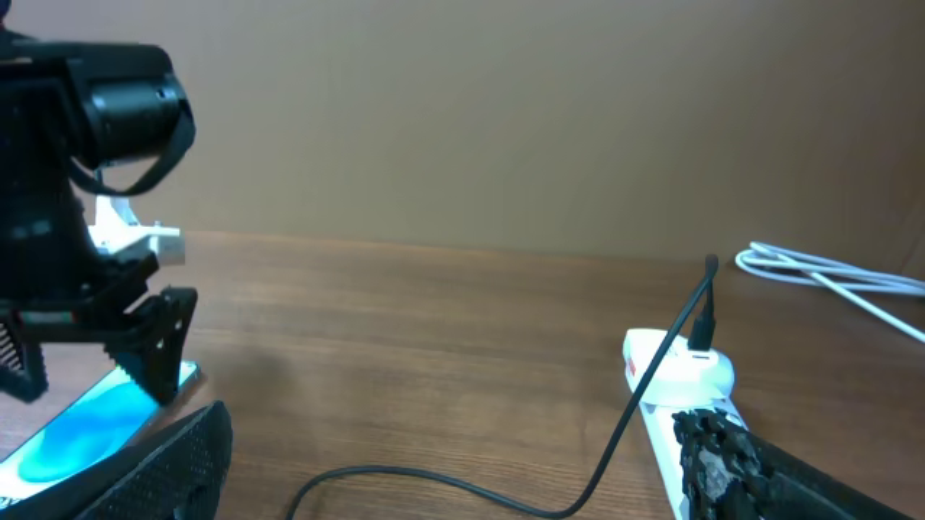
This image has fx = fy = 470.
The depth of the charger at <677, 376> is 325 mm.
The lateral move that lines the hand up with the phone at <65, 435> is 267 mm left.
The lateral offset of the charger at <677, 376> from the gripper fingertips is 151 mm right.
